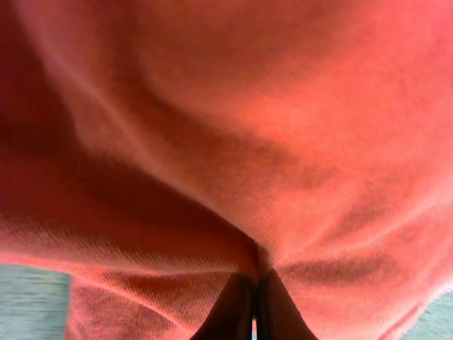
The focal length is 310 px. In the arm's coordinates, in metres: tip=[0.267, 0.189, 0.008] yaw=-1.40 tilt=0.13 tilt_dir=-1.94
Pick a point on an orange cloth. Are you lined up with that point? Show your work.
Orange cloth: pixel (202, 140)
Where the gripper would land: (248, 251)
Offset right in the picture ≈ -0.012 m
Offset up in the picture ≈ 0.041 m
Picture right, in the arm's axes = (cos(yaw), sin(yaw)) = (cos(-1.40), sin(-1.40)) = (0.170, -0.985)
Picture up, in the arm's axes = (-sin(yaw), cos(yaw)) = (0.985, 0.170)
Move = offset right × picture right + offset up × picture up = -0.012 × (0.170, -0.985) + 0.041 × (0.985, 0.170) = (0.038, 0.019) m
Target = tip + move = (0.267, 0.189) + (0.038, 0.019) = (0.305, 0.208) m
Distance to move = √(0.038² + 0.019²) = 0.042 m
Lined up (within 0.02 m)? 0.042 ≥ 0.02, so no
